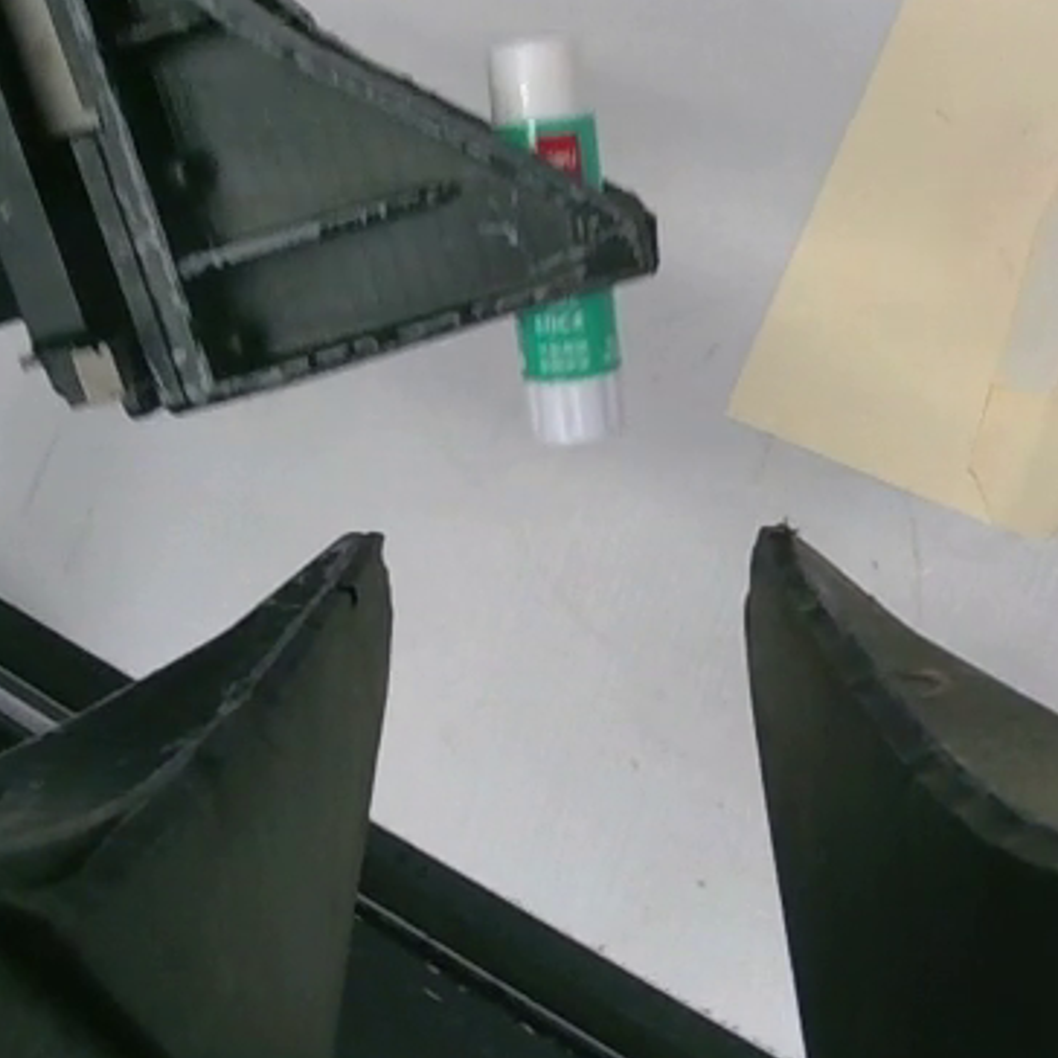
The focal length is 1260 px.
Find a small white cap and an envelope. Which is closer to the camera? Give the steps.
Small white cap: pixel (571, 405), depth ≈ 23.6 cm
Envelope: pixel (1042, 260), depth ≈ 45.1 cm
Compare the depths: 23.6 < 45.1
Closer to the camera: small white cap
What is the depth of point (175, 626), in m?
0.58
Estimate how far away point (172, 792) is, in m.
0.07
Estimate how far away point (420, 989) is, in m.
0.49
